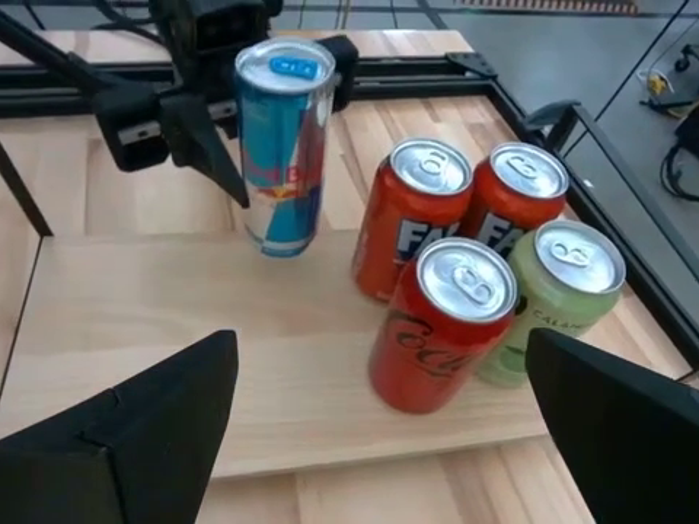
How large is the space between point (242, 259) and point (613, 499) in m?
0.339

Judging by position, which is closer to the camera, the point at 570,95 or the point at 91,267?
the point at 91,267

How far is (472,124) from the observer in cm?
64.0

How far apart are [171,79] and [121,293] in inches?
13.45

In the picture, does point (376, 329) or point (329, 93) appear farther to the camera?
point (376, 329)

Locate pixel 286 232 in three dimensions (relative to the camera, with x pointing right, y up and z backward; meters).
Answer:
(-0.042, 0.020, -0.312)

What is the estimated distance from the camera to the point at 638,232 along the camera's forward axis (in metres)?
1.841

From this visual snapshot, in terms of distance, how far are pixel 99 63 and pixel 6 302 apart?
1.161 feet

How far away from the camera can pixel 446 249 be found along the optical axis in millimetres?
264

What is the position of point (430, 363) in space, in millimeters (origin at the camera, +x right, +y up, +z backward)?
(46, -58, -268)

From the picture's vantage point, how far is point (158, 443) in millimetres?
70

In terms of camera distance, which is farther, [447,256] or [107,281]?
[107,281]

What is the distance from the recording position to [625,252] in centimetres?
50.6

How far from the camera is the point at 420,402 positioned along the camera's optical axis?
0.312m

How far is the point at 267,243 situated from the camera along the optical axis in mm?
323

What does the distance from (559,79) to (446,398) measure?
2651 millimetres

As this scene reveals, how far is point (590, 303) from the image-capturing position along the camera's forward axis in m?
0.264

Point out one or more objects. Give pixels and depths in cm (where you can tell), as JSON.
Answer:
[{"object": "shelf board", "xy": [171, 345]}, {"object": "Coca-Cola", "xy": [441, 328], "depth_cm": 24.3}]
